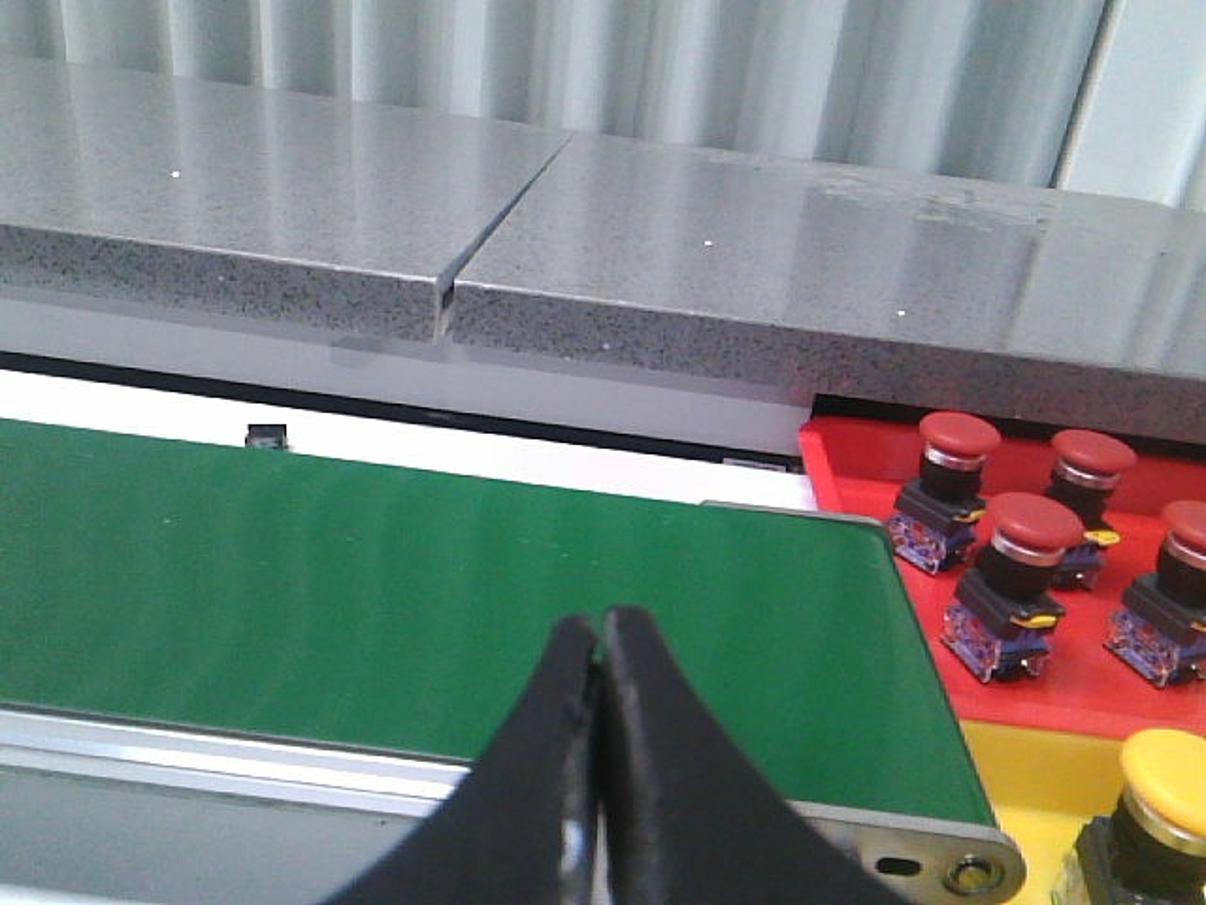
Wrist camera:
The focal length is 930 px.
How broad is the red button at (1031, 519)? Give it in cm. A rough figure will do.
~3 cm
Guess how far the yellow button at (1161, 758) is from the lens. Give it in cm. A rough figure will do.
~26 cm
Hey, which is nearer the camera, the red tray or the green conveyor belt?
the green conveyor belt
